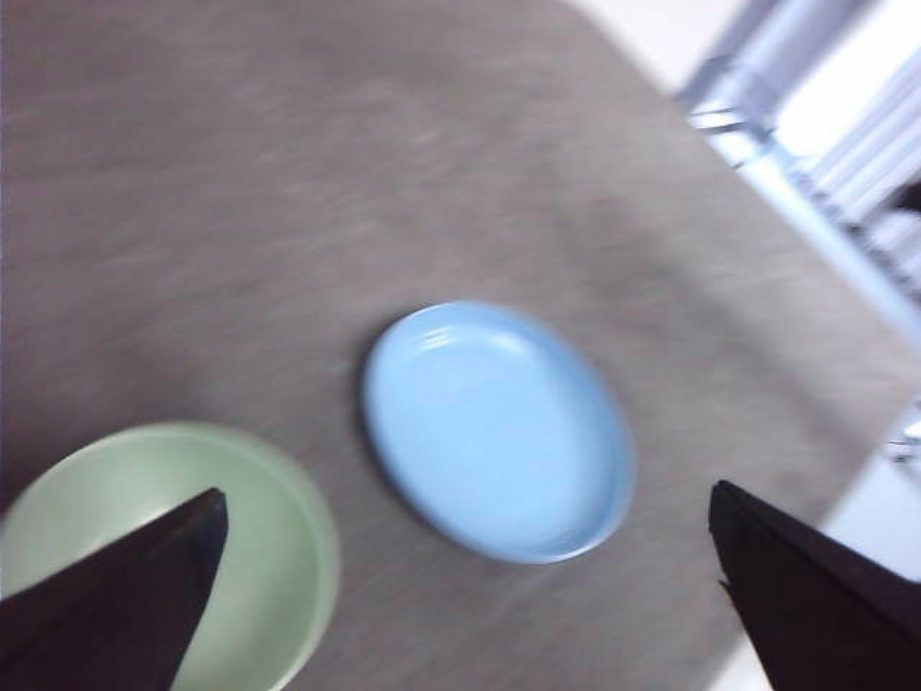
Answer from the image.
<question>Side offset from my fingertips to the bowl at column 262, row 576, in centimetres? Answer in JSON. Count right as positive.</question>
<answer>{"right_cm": -11.1}</answer>
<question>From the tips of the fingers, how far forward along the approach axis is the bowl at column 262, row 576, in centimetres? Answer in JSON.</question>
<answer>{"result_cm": 17.6}</answer>
